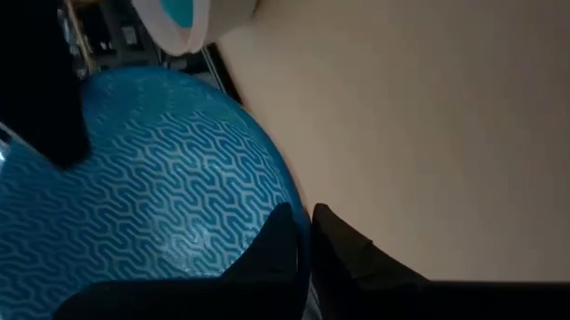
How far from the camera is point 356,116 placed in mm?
237

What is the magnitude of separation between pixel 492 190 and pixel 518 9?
0.288 ft

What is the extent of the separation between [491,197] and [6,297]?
0.226 metres

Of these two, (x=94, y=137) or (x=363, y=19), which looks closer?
(x=94, y=137)

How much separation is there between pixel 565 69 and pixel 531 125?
2.6 cm

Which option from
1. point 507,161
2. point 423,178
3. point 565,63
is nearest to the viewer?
point 565,63

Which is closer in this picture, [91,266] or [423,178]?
[91,266]

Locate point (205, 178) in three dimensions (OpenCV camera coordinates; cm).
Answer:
(-3.5, 0.8, 13.3)

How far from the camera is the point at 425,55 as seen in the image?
0.567 feet

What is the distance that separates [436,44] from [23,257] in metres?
0.218

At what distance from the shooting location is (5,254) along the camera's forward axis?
11.7 cm

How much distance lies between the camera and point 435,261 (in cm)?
21.0

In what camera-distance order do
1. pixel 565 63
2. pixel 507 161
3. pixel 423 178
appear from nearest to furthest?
pixel 565 63 → pixel 507 161 → pixel 423 178

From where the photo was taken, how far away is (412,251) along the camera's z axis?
22.6 centimetres

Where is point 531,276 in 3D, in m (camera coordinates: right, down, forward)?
(0.129, 0.061, 0.156)

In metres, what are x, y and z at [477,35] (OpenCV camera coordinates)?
(0.093, -0.060, 0.147)

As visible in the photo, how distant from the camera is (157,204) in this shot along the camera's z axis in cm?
13.9

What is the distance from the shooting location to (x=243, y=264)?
2.50 inches

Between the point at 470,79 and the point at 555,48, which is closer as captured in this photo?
the point at 555,48

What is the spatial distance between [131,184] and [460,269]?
0.201 m

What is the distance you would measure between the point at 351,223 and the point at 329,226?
0.689ft

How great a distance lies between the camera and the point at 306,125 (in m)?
0.300

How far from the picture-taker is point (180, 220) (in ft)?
0.454
